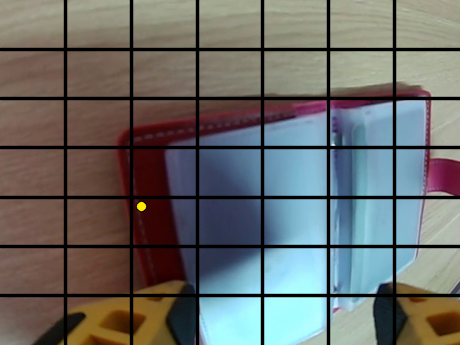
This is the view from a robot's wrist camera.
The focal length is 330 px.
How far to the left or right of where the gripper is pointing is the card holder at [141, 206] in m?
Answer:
left 0.04 m
